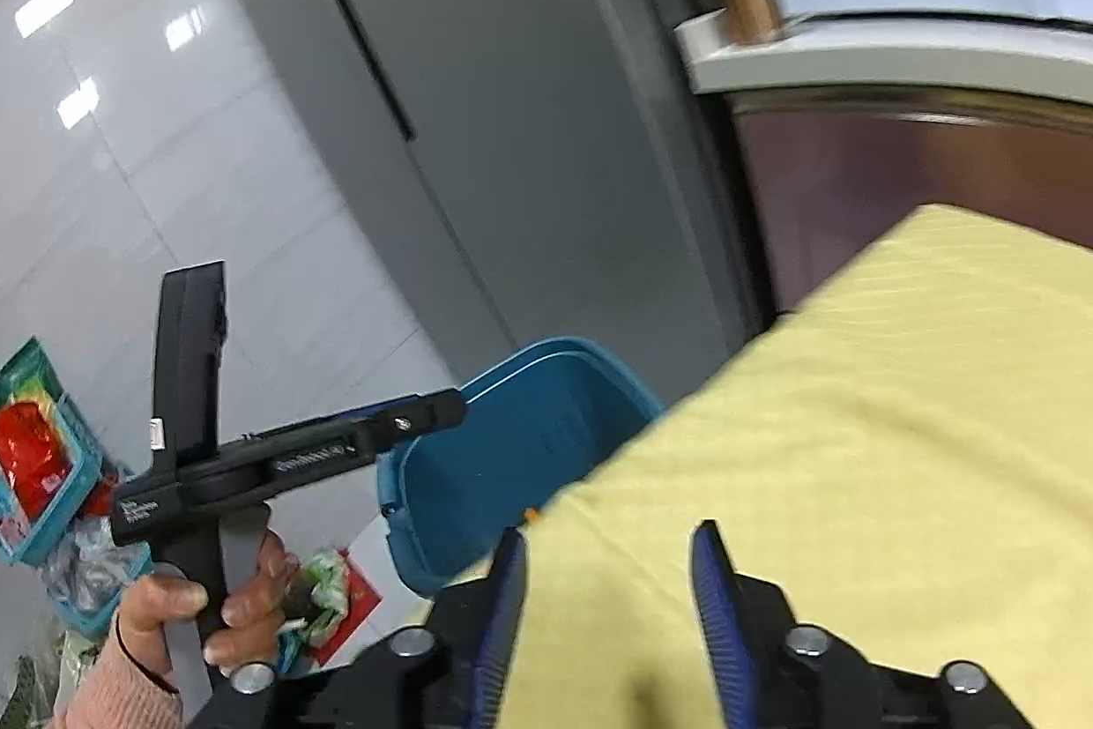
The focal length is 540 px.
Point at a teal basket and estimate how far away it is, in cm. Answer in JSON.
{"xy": [560, 405], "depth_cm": 46.8}
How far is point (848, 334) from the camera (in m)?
0.247
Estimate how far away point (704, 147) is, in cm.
59.7
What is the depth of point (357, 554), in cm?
142.0
